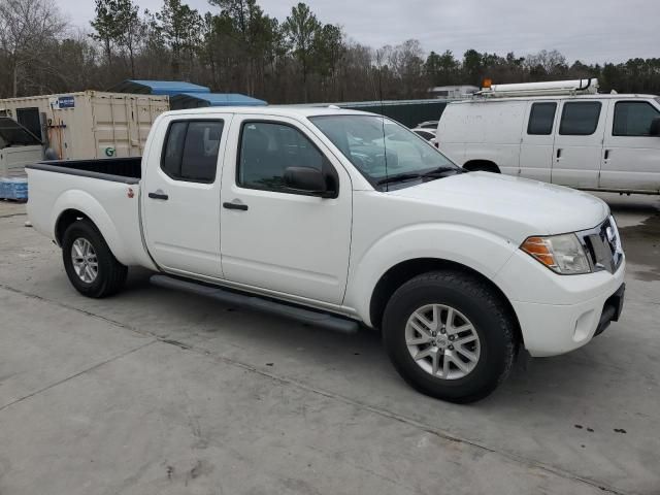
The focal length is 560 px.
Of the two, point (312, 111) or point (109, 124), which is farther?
point (109, 124)

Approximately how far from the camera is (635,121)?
30.8 ft

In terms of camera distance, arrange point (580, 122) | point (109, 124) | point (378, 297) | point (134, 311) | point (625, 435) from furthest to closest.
point (109, 124)
point (580, 122)
point (134, 311)
point (378, 297)
point (625, 435)

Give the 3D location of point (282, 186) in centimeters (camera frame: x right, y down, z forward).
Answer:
(-34, -44, 402)

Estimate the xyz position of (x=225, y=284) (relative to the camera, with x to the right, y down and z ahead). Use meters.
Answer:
(-0.84, 0.29, 4.52)

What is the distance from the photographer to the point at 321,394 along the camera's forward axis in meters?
3.63

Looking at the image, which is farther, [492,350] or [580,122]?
[580,122]

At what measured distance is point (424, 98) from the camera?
41250 millimetres

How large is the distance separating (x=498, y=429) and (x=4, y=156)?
543 inches

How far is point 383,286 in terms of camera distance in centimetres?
365

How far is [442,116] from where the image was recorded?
435 inches

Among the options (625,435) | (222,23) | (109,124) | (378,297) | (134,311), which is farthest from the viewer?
(222,23)

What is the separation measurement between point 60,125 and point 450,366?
13.5 meters

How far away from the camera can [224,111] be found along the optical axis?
4.45 m

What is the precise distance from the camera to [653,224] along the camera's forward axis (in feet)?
30.6

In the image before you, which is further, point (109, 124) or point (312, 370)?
point (109, 124)

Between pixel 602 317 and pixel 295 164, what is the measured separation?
2225mm

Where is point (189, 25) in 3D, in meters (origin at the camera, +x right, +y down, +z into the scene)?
(-13.87, -21.90, 55.56)

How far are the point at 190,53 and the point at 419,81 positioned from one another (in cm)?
4891

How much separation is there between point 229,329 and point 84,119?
10.9 metres

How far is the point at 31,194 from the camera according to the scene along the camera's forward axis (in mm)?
5918

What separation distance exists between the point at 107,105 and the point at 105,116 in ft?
0.89

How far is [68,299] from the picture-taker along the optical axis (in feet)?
18.3
